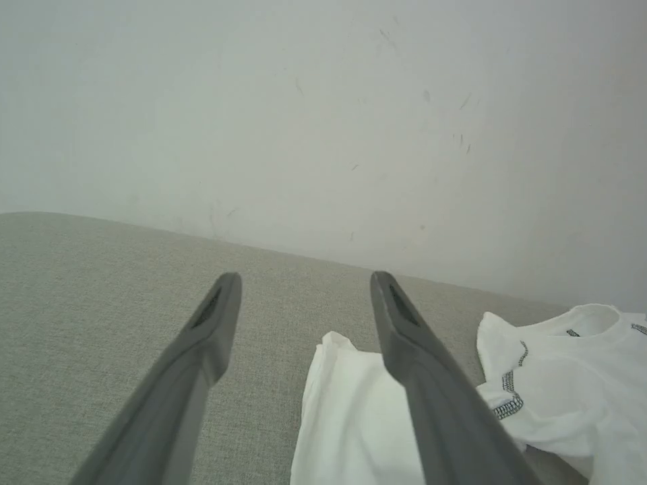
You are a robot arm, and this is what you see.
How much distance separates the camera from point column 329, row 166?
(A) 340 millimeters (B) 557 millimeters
(B)
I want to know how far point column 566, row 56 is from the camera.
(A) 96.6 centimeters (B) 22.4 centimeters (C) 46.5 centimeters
(C)
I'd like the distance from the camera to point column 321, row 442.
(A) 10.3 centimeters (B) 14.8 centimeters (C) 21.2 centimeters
(C)
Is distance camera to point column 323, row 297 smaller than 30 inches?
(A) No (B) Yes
(B)
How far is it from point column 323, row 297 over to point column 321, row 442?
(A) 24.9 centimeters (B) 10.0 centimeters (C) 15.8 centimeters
(C)
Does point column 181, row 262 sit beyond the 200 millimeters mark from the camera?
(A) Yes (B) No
(A)
